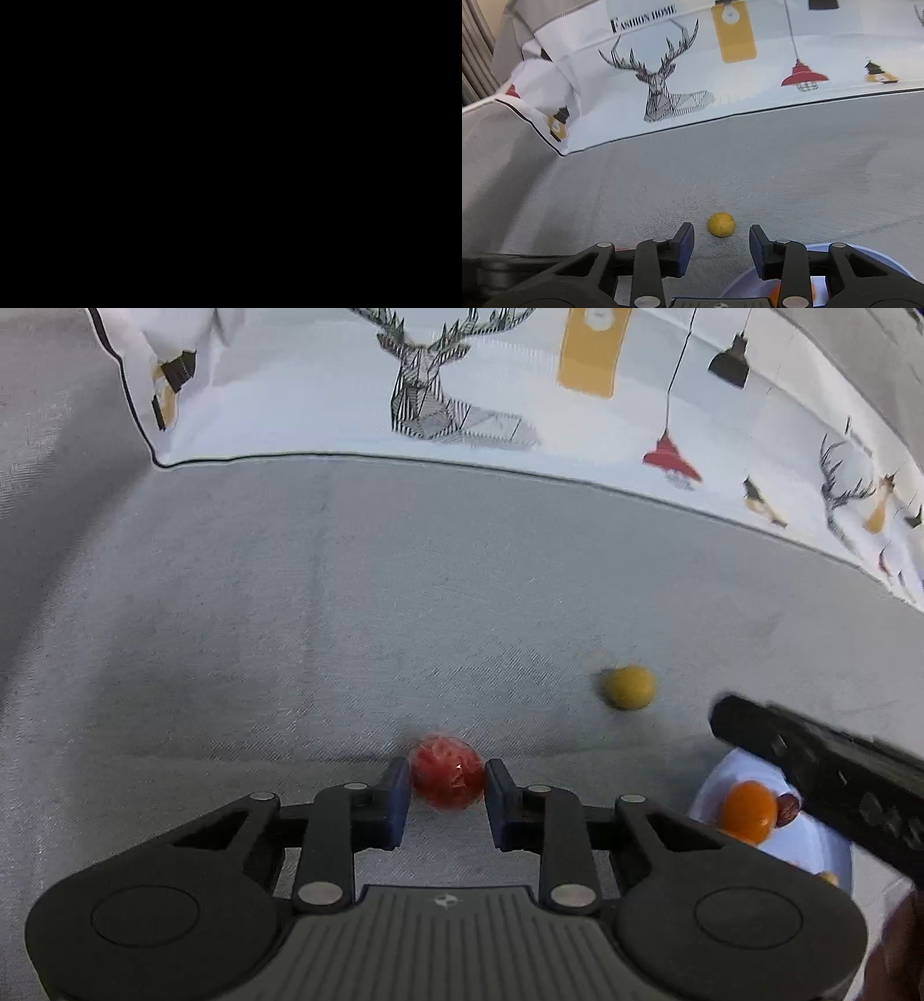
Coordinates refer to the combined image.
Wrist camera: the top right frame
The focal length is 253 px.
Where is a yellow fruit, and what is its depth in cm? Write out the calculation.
Position in the image: (720, 224)
Opposite edges: (705, 224), (736, 224)
Span in pixels = 736 − 705 = 31 px
Physical span ≈ 3.2 cm
Depth = focal length × physical span / span in pixels = 253 × 3.2 / 31 = 26.1 cm
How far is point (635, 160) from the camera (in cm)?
35.4
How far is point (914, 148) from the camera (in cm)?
25.2
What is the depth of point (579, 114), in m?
0.460
